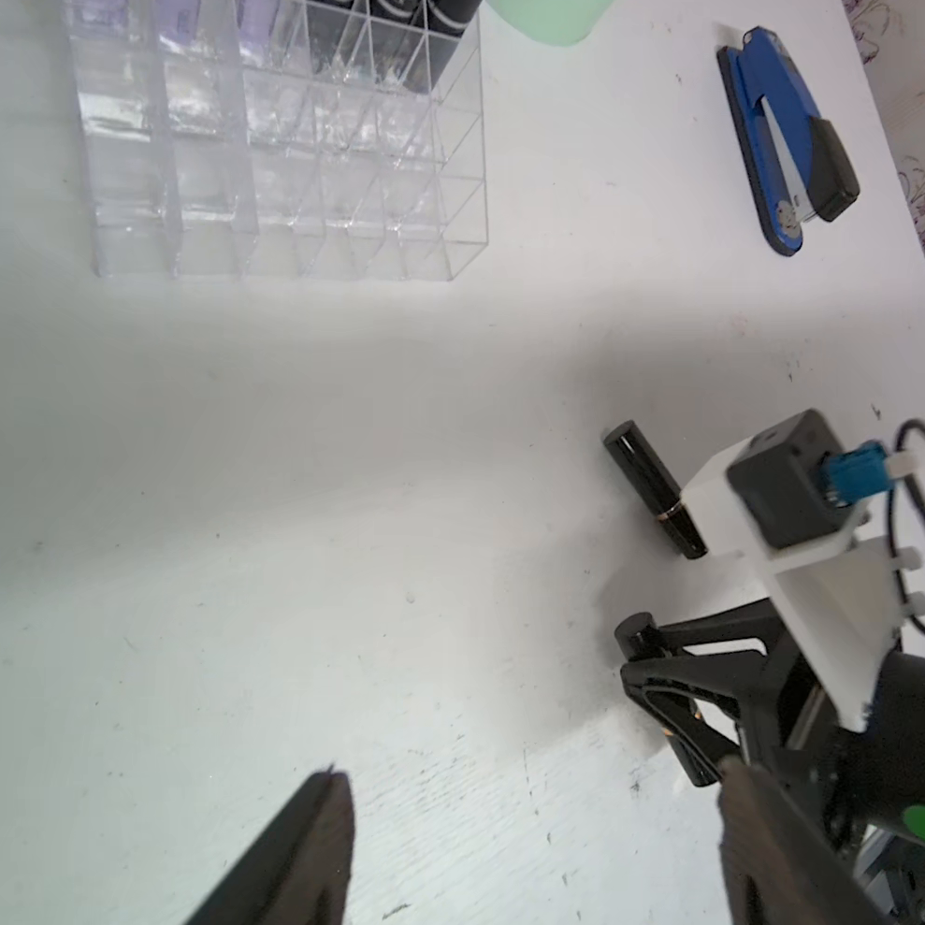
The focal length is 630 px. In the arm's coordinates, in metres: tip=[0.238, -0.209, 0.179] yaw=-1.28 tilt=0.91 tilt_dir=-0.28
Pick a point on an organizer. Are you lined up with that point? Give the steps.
Organizer: pixel (207, 151)
Where the gripper would land if lowered straight down: (277, 692)
Error right in the picture ≈ -0.045 m
Error up in the picture ≈ 0.197 m
Picture right, in the arm's axes = (cos(yaw), sin(yaw)) = (cos(-1.28), sin(-1.28)) = (0.287, -0.958)
Picture up, in the arm's axes = (-sin(yaw), cos(yaw)) = (0.958, 0.287)
Move = error right · picture right + error up · picture up = -0.045 · (0.287, -0.958) + 0.197 · (0.958, 0.287) = (0.176, 0.100) m
New position = tip + move = (0.238, -0.209) + (0.176, 0.100) = (0.414, -0.109) m
Length of the move = √(0.176² + 0.100²) = 0.202 m
Lined up (within 0.02 m)? 0.202 ≥ 0.02, so no
